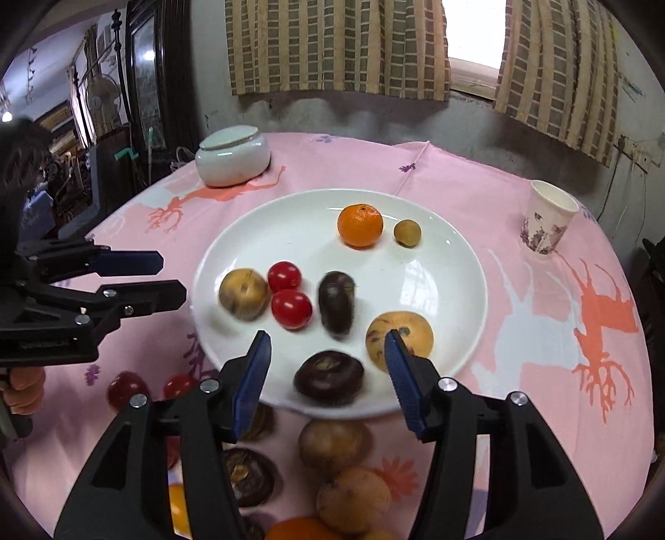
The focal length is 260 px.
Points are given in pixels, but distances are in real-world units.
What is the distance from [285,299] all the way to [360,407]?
0.310 ft

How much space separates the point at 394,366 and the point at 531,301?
0.205 m

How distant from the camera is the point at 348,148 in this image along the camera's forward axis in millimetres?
470

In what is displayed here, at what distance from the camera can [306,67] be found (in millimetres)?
767

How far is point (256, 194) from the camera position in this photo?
36.2 centimetres

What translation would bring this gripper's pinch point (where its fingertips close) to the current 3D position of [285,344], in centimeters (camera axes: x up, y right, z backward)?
(-2.0, -3.5, -6.0)

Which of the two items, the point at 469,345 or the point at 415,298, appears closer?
the point at 469,345

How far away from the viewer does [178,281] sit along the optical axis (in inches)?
5.05

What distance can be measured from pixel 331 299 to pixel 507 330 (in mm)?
163

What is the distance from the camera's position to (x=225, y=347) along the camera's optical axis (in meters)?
0.170

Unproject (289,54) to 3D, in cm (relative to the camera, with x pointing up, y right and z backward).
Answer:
(86.4, -15.8, -73.4)

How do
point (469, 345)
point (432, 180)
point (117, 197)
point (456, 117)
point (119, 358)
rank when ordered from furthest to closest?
1. point (117, 197)
2. point (456, 117)
3. point (432, 180)
4. point (119, 358)
5. point (469, 345)

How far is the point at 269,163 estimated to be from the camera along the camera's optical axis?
0.437 meters

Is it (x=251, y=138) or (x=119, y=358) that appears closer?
(x=119, y=358)

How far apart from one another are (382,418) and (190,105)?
158.1cm

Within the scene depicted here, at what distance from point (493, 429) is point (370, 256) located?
0.208 m

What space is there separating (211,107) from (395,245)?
141.0 cm

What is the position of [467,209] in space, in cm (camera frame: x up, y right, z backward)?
(8.6, 19.2, -31.2)

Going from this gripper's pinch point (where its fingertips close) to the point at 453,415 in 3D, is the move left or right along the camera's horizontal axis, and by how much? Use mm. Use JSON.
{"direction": "right", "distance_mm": 35}

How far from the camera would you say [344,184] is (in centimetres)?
36.1

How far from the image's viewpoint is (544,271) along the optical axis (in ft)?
0.735

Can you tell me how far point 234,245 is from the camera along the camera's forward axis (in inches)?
9.95

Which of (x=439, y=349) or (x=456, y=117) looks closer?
(x=439, y=349)

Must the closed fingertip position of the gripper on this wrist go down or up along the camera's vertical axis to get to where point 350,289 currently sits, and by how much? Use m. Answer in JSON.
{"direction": "up", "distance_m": 0.024}

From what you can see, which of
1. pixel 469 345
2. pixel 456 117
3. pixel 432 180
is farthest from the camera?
pixel 456 117

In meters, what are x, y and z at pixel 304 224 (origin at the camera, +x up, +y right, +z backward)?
(0.054, -0.028, -0.290)

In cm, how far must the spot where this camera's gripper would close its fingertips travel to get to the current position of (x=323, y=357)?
3.0
